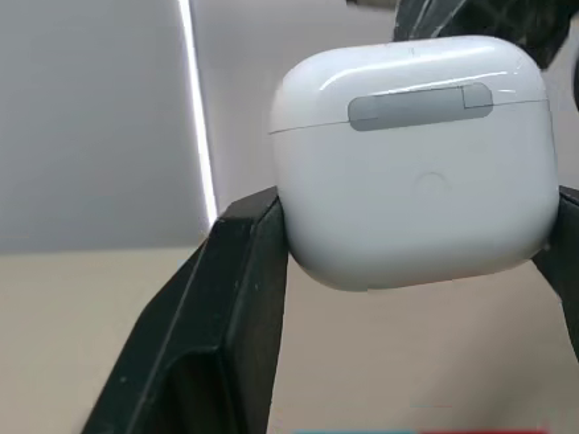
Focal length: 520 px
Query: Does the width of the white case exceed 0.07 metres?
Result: no
